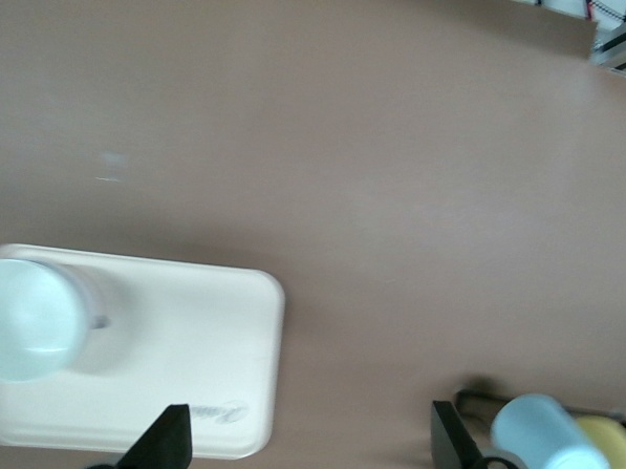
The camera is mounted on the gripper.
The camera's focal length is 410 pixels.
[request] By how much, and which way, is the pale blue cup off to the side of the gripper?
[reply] 30.7 centimeters to the left, approximately.
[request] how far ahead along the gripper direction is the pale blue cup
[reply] 26.1 centimeters or so.
